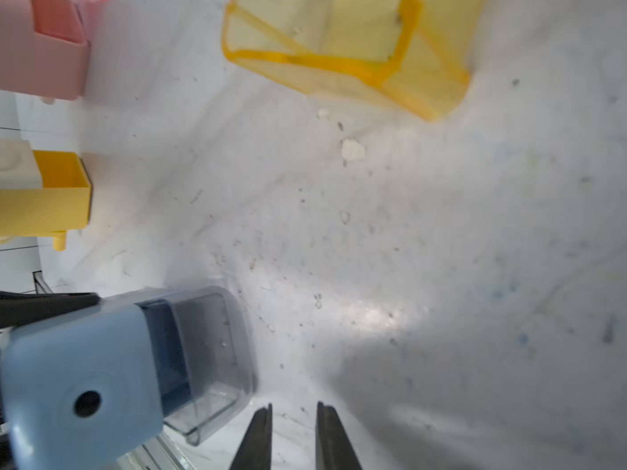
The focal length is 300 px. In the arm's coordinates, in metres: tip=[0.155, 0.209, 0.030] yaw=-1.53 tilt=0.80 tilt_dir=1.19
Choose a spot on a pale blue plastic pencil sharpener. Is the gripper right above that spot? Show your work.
Pale blue plastic pencil sharpener: pixel (77, 392)
Spot straight below the gripper: (333, 394)
Error right in the picture ≈ -0.068 m
Error up in the picture ≈ 0.000 m
Picture right, in the arm's axes = (cos(yaw), sin(yaw)) = (cos(-1.53), sin(-1.53)) = (0.041, -0.999)
Picture up, in the arm's axes = (-sin(yaw), cos(yaw)) = (0.999, 0.041)
Move = error right * picture right + error up * picture up = -0.068 * (0.041, -0.999) + 0.000 * (0.999, 0.041) = (-0.003, 0.068) m
Goal = tip + move = (0.155, 0.209) + (-0.003, 0.068) = (0.152, 0.277) m
Length of the move = sqrt((-0.003)^2 + 0.068^2) = 0.068 m
Lined up (within 0.02 m)? 0.068 >= 0.02, so no
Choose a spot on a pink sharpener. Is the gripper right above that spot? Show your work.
Pink sharpener: pixel (7, 35)
Spot straight below the gripper: (333, 394)
Error right in the picture ≈ -0.219 m
Error up in the picture ≈ 0.160 m
Picture right, in the arm's axes = (cos(yaw), sin(yaw)) = (cos(-1.53), sin(-1.53)) = (0.041, -0.999)
Picture up, in the arm's axes = (-sin(yaw), cos(yaw)) = (0.999, 0.041)
Move = error right * picture right + error up * picture up = -0.219 * (0.041, -0.999) + 0.160 * (0.999, 0.041) = (0.151, 0.225) m
Goal = tip + move = (0.155, 0.209) + (0.151, 0.225) = (0.306, 0.434) m
Length of the move = sqrt(0.151^2 + 0.225^2) = 0.271 m
Lined up (within 0.02 m)? 0.271 >= 0.02, so no
